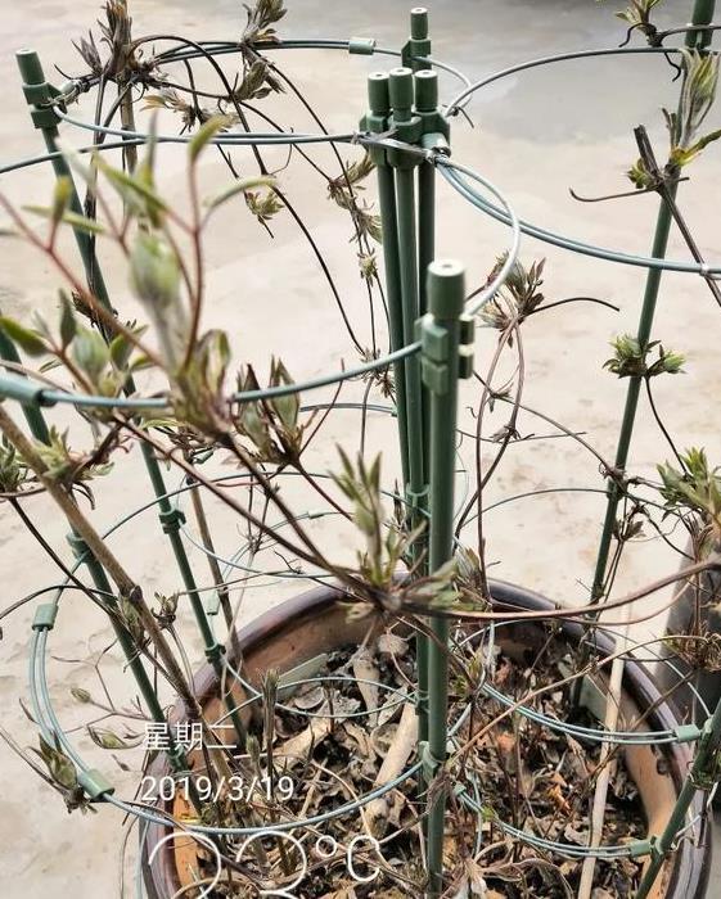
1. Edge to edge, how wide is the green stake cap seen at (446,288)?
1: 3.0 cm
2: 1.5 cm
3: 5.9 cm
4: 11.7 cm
2
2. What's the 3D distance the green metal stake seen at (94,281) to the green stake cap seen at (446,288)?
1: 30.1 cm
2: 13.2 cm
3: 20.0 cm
1
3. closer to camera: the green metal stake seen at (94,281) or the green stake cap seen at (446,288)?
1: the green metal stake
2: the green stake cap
2
